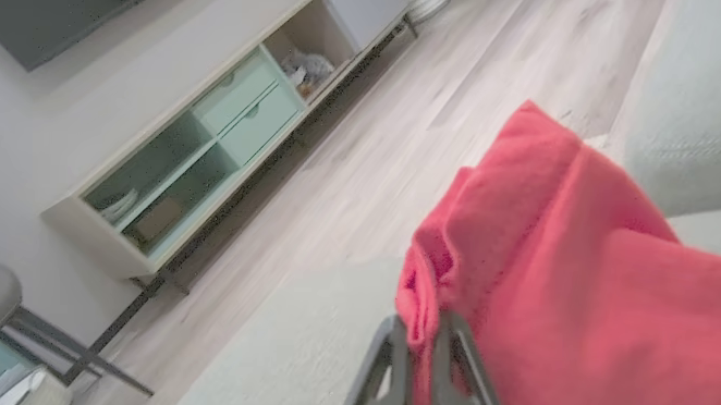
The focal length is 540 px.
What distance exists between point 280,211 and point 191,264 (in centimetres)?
50.2

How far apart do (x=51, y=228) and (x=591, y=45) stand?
196.1cm

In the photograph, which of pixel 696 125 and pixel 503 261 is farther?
pixel 696 125

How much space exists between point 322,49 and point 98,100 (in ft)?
3.607

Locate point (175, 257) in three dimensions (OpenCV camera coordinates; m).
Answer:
(-0.768, 0.237, 2.323)

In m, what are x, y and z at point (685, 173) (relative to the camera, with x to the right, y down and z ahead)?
(0.276, -0.026, 0.438)

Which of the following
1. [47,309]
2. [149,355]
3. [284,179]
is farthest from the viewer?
[284,179]

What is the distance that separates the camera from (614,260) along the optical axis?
0.429 feet

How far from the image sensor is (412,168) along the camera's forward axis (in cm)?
170.5

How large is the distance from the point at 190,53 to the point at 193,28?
0.404ft

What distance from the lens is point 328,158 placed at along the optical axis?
2315mm

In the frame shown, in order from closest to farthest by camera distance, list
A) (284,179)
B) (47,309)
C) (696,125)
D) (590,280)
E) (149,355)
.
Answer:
(590,280), (696,125), (149,355), (47,309), (284,179)

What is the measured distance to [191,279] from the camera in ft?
7.116

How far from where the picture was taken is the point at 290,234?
1.878m

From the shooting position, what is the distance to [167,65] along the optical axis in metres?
2.495

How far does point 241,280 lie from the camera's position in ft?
6.000

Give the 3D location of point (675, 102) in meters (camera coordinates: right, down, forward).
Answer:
(0.284, -0.091, 0.474)

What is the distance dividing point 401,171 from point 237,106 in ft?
2.916

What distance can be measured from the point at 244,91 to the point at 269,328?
189.9cm

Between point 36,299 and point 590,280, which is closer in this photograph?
point 590,280

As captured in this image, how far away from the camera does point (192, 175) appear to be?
7.453 ft

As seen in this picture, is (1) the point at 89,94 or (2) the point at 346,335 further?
(1) the point at 89,94

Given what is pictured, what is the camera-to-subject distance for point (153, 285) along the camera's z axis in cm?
227.6
